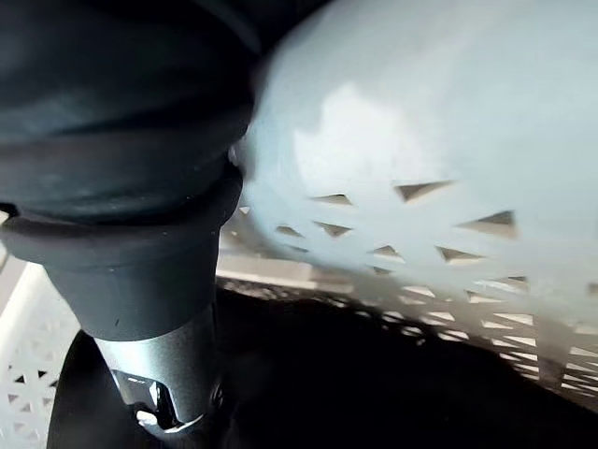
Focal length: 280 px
depth gap the spot at (397, 267) vs the spot at (136, 72)	5.5 centimetres
the spot at (474, 224)/the spot at (49, 192) farther from lens	The spot at (474, 224)
depth reading for the spot at (581, 165)	5.2 centimetres
true distance the spot at (185, 330) to the spot at (49, 192)	4.4 centimetres
distant one of the spot at (185, 330), the spot at (174, 149)	The spot at (185, 330)
